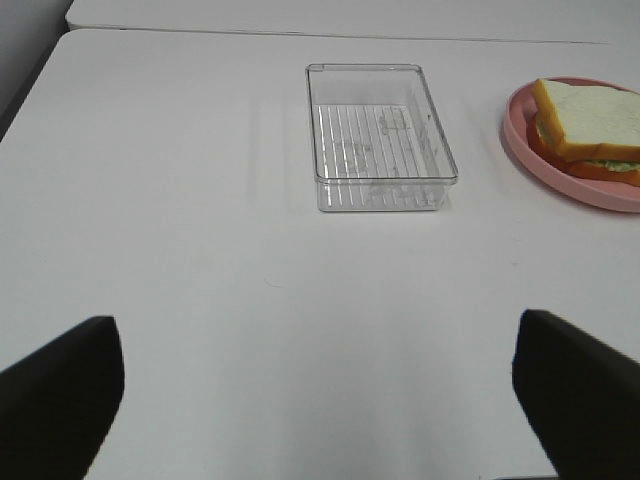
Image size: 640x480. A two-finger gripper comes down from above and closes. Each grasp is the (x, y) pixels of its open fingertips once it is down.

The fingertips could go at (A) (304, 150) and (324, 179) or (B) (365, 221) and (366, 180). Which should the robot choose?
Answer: B

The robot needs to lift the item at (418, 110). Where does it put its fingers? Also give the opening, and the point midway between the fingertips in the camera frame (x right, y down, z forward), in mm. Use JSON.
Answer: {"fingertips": [[291, 164], [337, 163]], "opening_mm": 47, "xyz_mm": [-4, -55, 504]}

